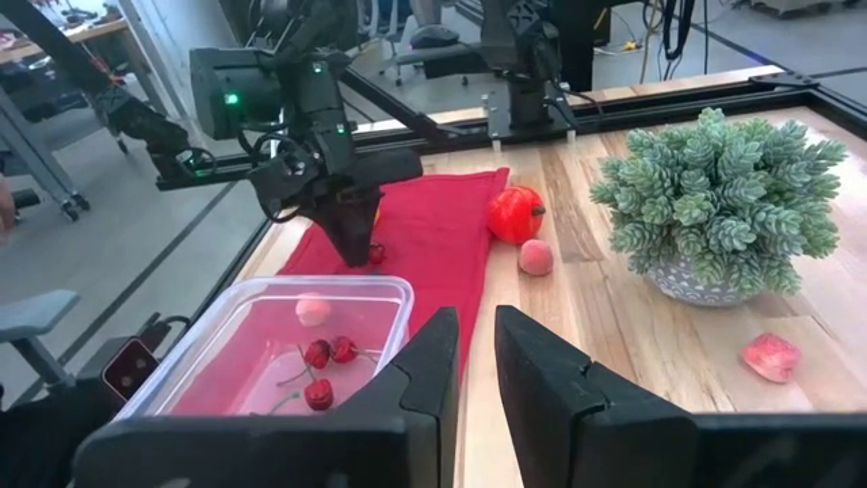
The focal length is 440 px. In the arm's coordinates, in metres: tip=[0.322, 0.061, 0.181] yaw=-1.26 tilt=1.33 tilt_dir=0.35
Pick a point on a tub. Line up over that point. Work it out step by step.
Tub: pixel (293, 354)
Where the gripper would land: below the picture
Offset right in the picture: about -0.166 m
Offset up in the picture: about 0.185 m
Picture right, in the arm's axes = (cos(yaw), sin(yaw)) = (cos(-1.26), sin(-1.26)) = (0.306, -0.952)
Picture up, in the arm's axes = (-sin(yaw), cos(yaw)) = (0.952, 0.306)
Move = offset right * picture right + offset up * picture up = -0.166 * (0.306, -0.952) + 0.185 * (0.952, 0.306) = (0.125, 0.215) m
Goal = tip + move = (0.322, 0.061) + (0.125, 0.215) = (0.447, 0.276) m
Length of the move = sqrt(0.125^2 + 0.215^2) = 0.249 m
Lined up before moving (within 0.02 m)? 0.249 >= 0.02, so no
